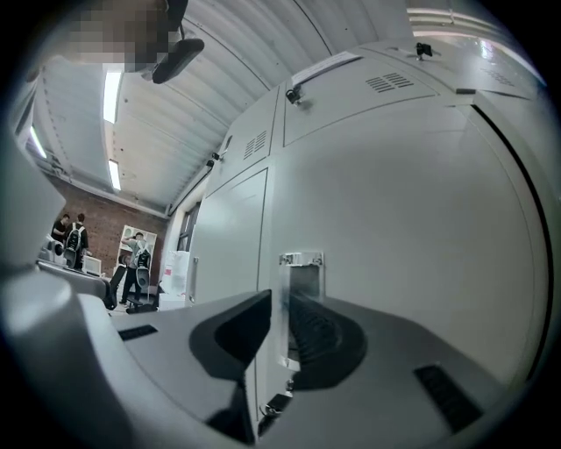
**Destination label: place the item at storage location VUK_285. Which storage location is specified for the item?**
The specified storage location is VUK_285.

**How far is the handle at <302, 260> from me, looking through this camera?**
The depth is 0.130 meters.

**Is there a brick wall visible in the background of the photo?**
Yes, a brick wall is visible in the background.

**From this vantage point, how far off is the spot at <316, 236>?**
Approximately 0.126 meters.

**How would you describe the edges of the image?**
The image has dark, rounded corners and a strongly curved wide-angle appearance.

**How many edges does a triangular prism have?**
Nine edges

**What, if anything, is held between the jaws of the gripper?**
Nothing visible

